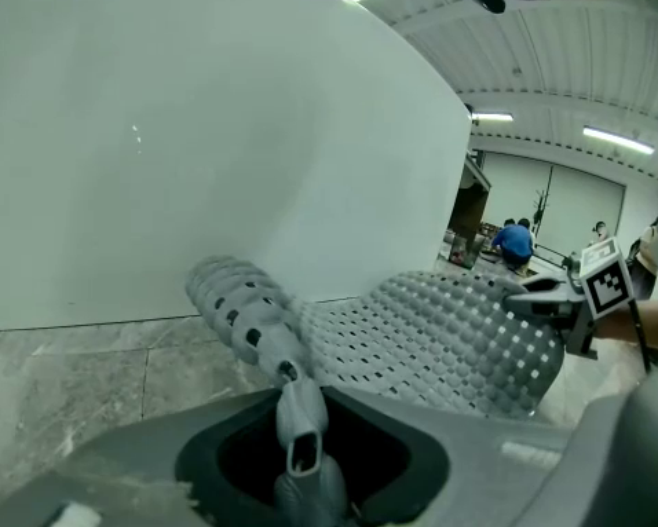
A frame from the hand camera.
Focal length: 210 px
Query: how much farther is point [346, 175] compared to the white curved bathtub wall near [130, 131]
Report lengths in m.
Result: 0.190
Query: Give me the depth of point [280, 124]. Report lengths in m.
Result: 0.246
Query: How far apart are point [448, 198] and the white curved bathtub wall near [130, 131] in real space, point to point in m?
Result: 0.705
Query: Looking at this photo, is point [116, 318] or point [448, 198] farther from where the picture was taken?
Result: point [448, 198]
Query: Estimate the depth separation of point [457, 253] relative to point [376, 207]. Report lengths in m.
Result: 0.990
